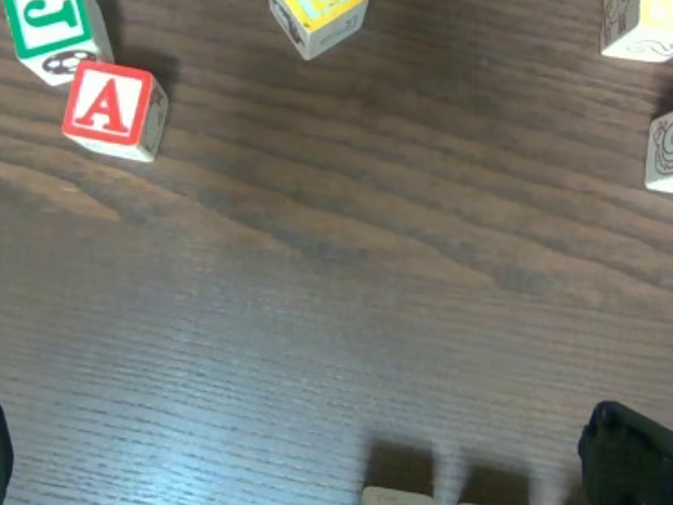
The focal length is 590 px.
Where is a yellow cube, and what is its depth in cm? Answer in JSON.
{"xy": [659, 19], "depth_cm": 22.6}
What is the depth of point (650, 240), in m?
0.249
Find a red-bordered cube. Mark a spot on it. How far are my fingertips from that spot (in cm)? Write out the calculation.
Where the fingertips would meet: pixel (284, 436), depth ≈ 9.5 cm
Red-bordered cube: pixel (118, 102), depth ≈ 22.3 cm
Forward = object depth − fingertip depth = 22.3 − 9.5 = 12.8 cm
Right of the fingertips ≈ -6.4 cm
Down from the fingertips ≈ -8.1 cm
Distance = √(forward² + right² + down²) = √(12.8² + (-6.4)² + (-8.1)²) = 16.4 cm
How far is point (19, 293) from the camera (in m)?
0.247
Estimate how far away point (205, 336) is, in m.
0.246
